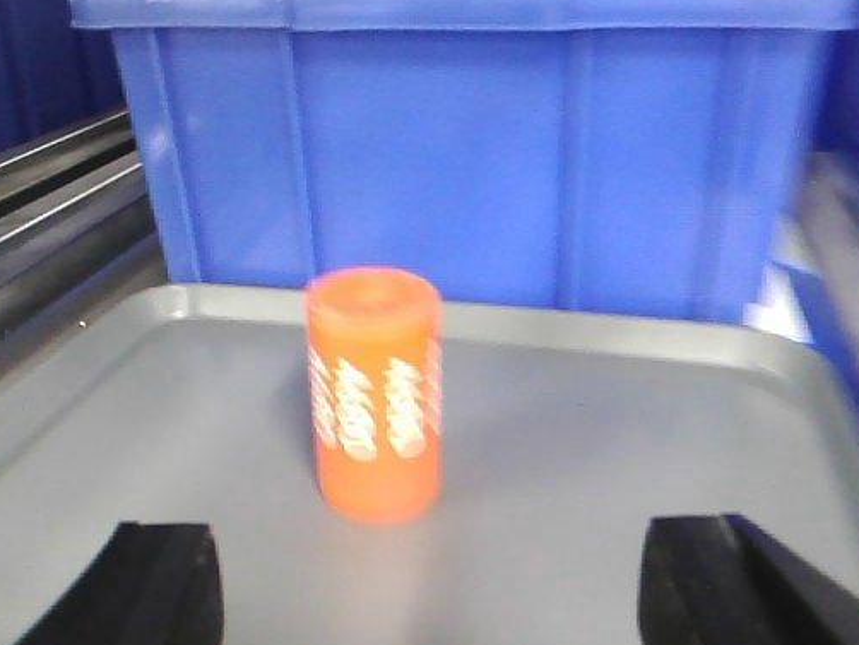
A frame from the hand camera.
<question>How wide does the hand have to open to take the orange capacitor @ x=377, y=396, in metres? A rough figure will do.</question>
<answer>0.05 m</answer>
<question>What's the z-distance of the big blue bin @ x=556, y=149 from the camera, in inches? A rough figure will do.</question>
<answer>16 in</answer>
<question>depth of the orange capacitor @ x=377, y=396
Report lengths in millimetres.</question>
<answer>291 mm</answer>
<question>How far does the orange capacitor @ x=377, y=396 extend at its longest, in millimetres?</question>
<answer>94 mm</answer>
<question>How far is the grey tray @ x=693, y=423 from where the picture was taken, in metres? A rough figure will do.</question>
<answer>0.37 m</answer>
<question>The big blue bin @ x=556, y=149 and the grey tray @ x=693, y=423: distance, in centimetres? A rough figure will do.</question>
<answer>14 cm</answer>
